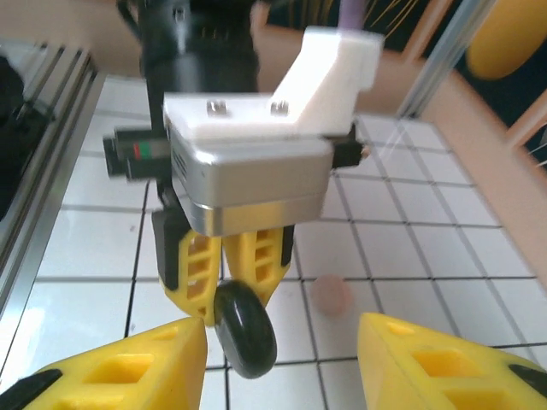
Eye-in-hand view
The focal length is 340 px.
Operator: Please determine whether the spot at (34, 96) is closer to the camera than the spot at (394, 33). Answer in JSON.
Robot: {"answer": true}
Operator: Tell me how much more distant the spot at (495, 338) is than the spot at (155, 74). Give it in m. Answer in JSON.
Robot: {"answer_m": 0.284}
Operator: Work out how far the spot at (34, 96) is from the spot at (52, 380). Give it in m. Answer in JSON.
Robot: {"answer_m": 0.610}
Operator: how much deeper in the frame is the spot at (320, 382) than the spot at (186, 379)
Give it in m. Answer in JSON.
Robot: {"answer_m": 0.279}
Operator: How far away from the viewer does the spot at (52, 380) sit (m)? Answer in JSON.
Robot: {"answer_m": 0.061}
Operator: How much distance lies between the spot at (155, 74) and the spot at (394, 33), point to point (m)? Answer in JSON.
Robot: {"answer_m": 0.686}
